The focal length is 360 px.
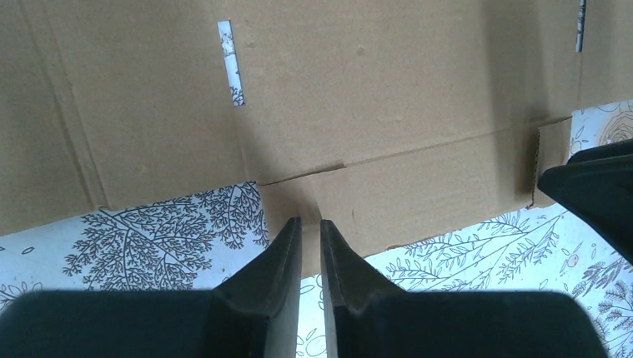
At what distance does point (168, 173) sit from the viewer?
5.19 inches

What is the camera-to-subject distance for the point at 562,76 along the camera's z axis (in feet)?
0.600

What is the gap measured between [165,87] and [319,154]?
2.51 inches

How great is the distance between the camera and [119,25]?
116mm

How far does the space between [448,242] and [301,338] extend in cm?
9.0

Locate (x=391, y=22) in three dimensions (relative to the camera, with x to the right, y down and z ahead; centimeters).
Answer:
(3.1, -6.4, 14.7)

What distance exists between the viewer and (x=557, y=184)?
0.168 m

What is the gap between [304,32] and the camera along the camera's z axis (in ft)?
0.448

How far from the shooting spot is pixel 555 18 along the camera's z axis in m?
0.173

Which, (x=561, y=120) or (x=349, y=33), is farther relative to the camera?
(x=561, y=120)

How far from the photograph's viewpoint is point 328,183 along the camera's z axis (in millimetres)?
155

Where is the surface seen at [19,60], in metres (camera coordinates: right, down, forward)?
(-0.091, -0.036, 0.109)

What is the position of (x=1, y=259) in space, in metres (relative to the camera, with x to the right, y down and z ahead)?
(-0.109, 0.028, 0.123)

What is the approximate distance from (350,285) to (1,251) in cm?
12.4

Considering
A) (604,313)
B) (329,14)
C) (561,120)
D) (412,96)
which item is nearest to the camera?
(329,14)

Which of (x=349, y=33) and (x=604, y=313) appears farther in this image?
(x=604, y=313)

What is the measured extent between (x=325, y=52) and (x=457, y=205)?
10.1 cm

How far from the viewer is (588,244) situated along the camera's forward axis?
0.227 metres

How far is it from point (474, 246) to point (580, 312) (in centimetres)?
17.6

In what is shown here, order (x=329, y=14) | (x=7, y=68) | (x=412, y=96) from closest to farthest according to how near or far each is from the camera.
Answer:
(x=7, y=68) → (x=329, y=14) → (x=412, y=96)

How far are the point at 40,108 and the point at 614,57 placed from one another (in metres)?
0.265

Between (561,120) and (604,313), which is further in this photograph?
(604,313)

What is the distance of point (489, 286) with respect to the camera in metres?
0.207
